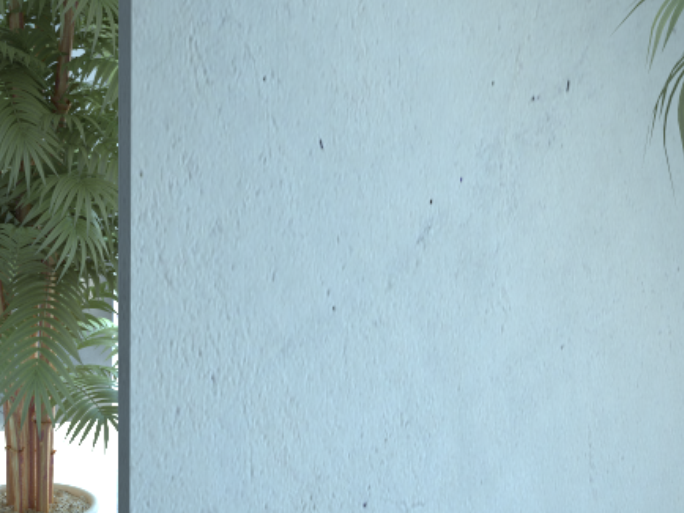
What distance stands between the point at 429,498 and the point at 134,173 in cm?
70

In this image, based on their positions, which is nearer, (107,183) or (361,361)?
(107,183)

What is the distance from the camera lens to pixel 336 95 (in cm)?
186

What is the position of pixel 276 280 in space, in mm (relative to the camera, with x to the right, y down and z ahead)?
(-86, 32, 1843)

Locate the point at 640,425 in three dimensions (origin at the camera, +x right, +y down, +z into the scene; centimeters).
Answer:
(48, 28, 233)

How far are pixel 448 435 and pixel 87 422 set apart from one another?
59cm

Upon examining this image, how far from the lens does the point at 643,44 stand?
2215mm

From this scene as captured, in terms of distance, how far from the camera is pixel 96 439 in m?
1.72

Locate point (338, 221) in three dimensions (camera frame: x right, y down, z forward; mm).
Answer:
(-6, -48, 1893)

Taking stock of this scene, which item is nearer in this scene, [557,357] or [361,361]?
[361,361]

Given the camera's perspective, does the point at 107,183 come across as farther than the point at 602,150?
No

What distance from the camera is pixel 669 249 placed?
2.32m

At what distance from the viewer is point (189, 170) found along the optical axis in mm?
1736

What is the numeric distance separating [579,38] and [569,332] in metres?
0.45

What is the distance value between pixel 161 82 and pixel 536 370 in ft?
2.62

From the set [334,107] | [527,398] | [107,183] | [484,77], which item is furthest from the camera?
[527,398]

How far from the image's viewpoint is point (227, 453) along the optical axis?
6.00 ft

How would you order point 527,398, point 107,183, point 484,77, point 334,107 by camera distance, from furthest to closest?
point 527,398, point 484,77, point 334,107, point 107,183

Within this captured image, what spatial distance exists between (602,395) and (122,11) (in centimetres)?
104

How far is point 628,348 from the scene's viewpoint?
7.51ft

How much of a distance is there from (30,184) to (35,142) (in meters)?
0.05

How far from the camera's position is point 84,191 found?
1666mm

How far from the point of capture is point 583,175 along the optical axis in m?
2.17
